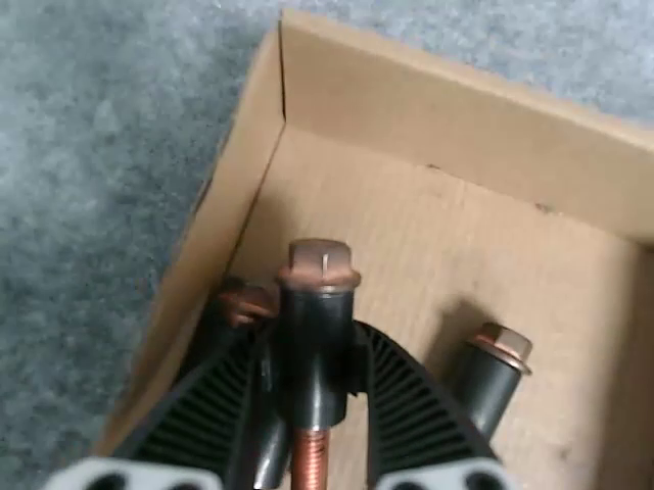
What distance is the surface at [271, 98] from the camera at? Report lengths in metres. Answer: The image puts the surface at [271, 98] at a depth of 0.126 metres.
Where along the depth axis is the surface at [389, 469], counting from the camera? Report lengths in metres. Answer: The camera is separated from the surface at [389, 469] by 0.078 metres.
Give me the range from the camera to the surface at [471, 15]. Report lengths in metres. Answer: The distance between the lens and the surface at [471, 15] is 0.169 metres.
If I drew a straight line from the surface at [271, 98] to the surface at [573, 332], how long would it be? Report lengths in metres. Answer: The distance separating the surface at [271, 98] and the surface at [573, 332] is roughly 0.118 metres.
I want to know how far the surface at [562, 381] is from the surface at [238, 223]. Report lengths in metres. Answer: The surface at [238, 223] lies at a distance from the surface at [562, 381] of about 0.113 metres.
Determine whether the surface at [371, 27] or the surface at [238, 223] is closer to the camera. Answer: Of the surface at [371, 27] and the surface at [238, 223], the camera is closer to the surface at [238, 223].
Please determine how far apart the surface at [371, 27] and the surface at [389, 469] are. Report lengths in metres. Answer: In the real scene, the surface at [371, 27] and the surface at [389, 469] are separated by 0.144 metres, point to point.
